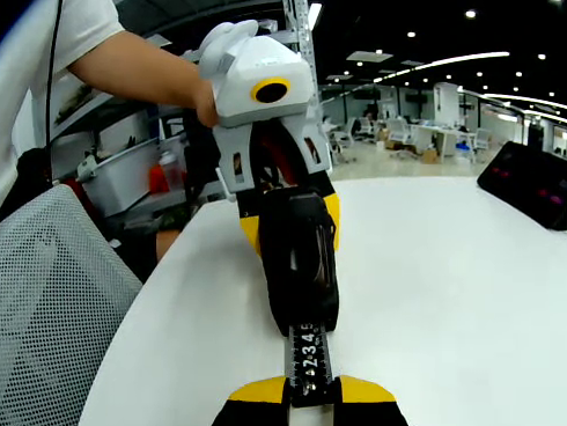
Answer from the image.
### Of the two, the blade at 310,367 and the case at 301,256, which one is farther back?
case

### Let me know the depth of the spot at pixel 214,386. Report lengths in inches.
4.9

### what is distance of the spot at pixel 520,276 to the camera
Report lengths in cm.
15.0

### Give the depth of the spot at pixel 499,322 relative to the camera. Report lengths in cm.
11.6

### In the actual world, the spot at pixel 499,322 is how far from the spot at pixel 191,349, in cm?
24.0

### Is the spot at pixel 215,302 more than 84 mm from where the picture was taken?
yes

